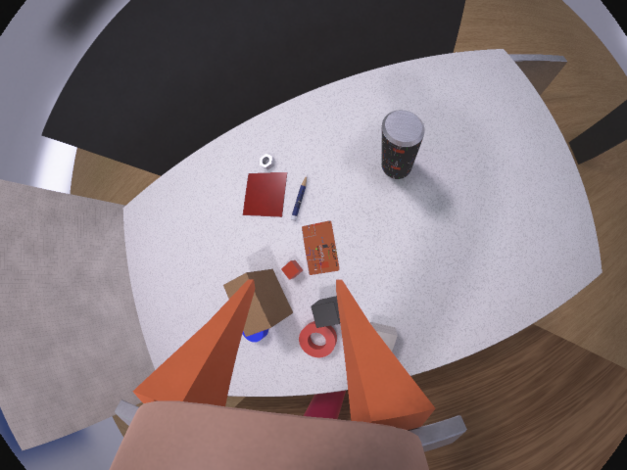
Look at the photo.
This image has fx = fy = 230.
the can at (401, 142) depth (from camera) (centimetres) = 23.8
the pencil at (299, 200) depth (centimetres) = 39.7
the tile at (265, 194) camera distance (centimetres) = 42.5
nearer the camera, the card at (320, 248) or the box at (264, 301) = box
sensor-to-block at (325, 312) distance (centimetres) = 32.7
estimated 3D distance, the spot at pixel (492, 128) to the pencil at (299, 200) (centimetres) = 40.3
